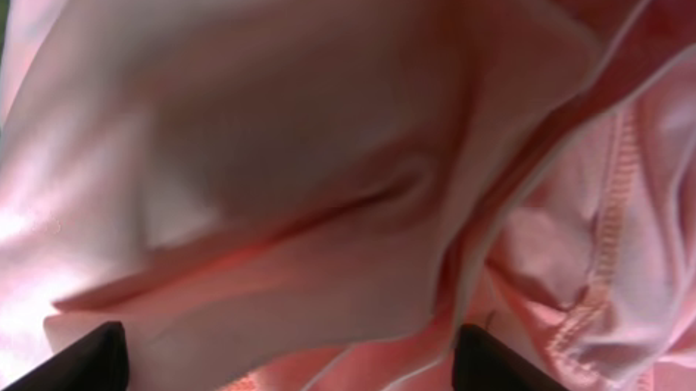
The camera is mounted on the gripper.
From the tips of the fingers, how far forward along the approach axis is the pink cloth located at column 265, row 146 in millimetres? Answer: approximately 38 mm
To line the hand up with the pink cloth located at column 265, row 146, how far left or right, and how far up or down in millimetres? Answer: left: 6 mm / up: 32 mm
